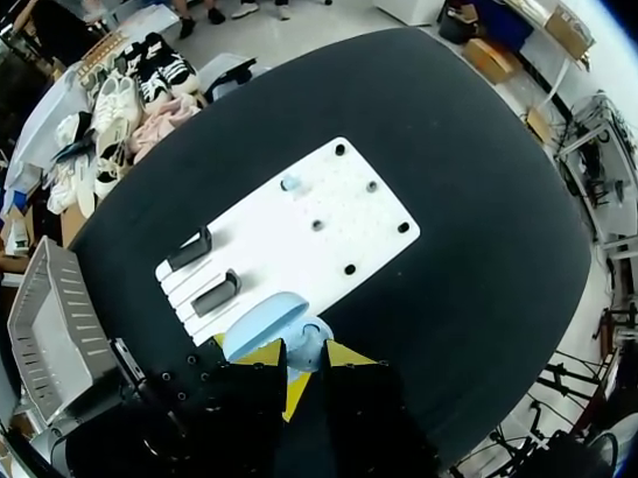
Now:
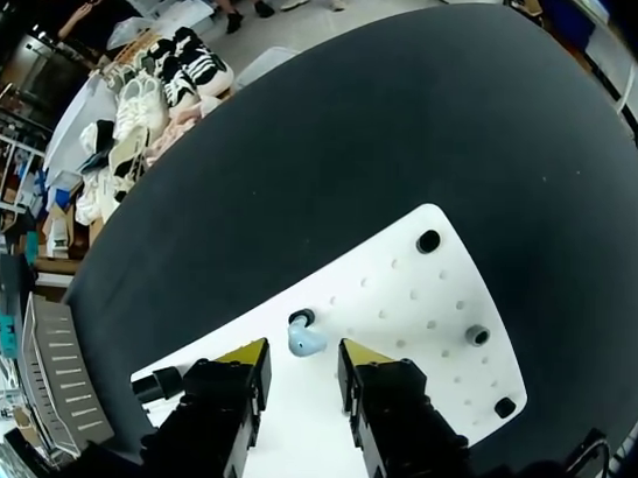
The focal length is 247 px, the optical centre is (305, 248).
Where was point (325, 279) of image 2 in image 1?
[294, 169]
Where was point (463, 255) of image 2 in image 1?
[358, 156]
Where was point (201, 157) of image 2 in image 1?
[216, 123]
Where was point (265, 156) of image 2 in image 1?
[258, 122]
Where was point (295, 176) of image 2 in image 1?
[275, 130]
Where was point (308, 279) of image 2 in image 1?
[286, 170]
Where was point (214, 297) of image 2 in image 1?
[231, 191]
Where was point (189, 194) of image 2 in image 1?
[210, 142]
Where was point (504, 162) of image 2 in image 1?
[381, 120]
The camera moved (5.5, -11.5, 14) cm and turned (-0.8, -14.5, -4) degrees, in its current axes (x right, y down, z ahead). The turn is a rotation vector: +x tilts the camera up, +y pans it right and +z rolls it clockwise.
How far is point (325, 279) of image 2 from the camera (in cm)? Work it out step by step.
In image 1: (294, 169)
Lens distortion: small
Without the rotation = (294, 169) rotated by (0.8, 14.5, 4) degrees = (363, 165)
Parallax in y = 165 - 279 = -114 px
Pixels from centre = 165 - 248 = -83 px
Depth = (focal length * move down - pixels from centre * move ahead) / parallax = (247 * (-11.5) - (-83) * 14) / (-114) = (-2840.5 - (-1162)) / (-114) = -1678.5 / (-114) = 14.7 cm
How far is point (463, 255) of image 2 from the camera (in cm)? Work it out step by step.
In image 1: (358, 156)
Lens distortion: too large to triangulate
Depth by eye ~ 11.8 cm
